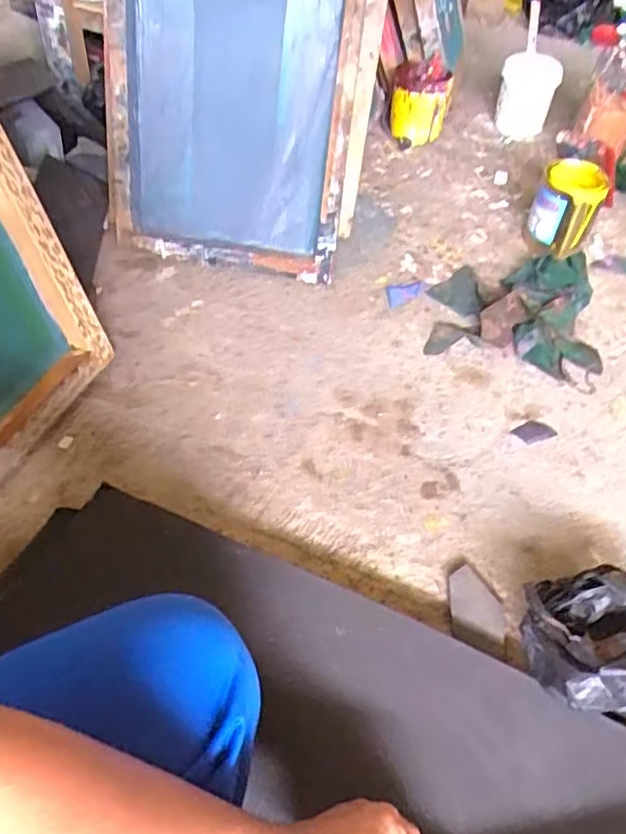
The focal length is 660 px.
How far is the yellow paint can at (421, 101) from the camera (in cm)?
140.0
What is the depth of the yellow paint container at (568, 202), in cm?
111.9
